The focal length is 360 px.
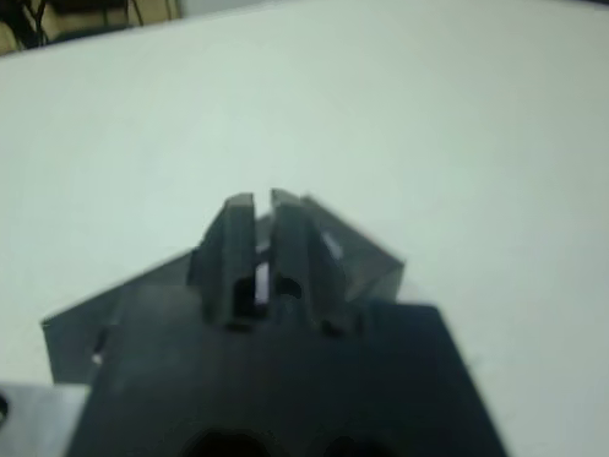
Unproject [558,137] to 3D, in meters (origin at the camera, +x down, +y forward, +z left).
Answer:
(-0.059, 0.257, -0.164)

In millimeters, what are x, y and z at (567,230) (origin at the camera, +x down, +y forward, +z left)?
(1, 187, -124)

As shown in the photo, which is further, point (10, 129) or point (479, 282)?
point (10, 129)

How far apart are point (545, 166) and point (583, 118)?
8.5 cm

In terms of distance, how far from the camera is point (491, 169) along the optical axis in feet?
0.75

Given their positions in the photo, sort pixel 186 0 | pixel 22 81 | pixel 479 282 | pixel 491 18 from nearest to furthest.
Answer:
1. pixel 479 282
2. pixel 22 81
3. pixel 491 18
4. pixel 186 0

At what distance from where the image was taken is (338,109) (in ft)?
0.97

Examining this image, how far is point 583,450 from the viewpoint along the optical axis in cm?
11.3

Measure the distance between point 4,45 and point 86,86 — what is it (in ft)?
7.12

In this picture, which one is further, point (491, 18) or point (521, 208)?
point (491, 18)

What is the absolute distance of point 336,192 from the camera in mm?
210

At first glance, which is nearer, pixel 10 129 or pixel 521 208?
pixel 521 208

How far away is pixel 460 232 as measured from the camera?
0.18 meters

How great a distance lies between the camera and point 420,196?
0.21 meters

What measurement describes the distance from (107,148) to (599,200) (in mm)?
304

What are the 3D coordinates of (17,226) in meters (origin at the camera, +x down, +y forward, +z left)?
(-0.001, 0.186, 0.161)

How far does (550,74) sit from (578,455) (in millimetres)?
340

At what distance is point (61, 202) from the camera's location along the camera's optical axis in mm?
202

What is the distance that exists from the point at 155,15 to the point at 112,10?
33.4 cm

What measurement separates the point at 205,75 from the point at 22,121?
177 mm

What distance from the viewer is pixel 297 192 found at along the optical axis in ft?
0.69

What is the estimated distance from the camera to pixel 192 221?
0.19 meters

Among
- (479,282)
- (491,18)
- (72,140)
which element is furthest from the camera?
(491,18)
